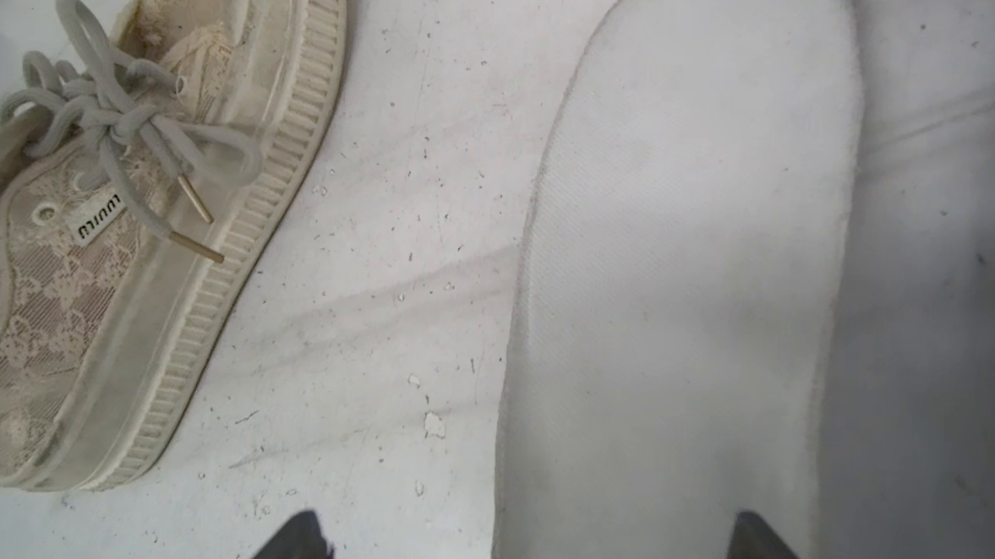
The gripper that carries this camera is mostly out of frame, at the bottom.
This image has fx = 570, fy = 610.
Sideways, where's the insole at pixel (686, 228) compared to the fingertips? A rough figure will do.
4 cm to the right
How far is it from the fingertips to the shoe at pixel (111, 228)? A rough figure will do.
Around 19 cm
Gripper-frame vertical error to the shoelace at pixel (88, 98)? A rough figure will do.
3 cm up
